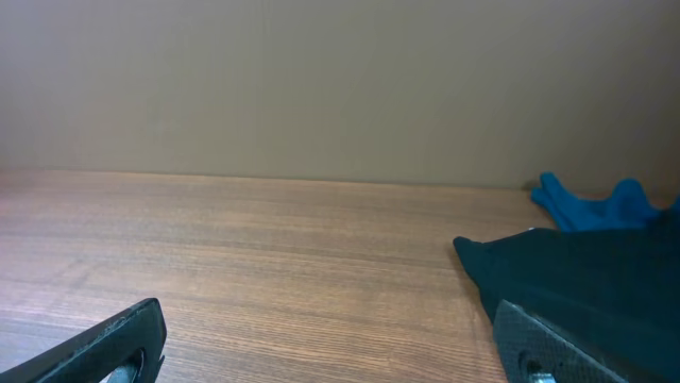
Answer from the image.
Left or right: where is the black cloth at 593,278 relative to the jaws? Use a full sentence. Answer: Aligning the TCP with the black cloth at 593,278 requires a shift to the right.
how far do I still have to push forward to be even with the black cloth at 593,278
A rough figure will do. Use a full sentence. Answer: The axial distance from the jaws to the black cloth at 593,278 is 22 centimetres.
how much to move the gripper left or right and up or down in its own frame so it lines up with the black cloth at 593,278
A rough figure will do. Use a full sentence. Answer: To line the gripper up with the black cloth at 593,278 in its own frame, it should move 27 centimetres to the right and 16 centimetres down.
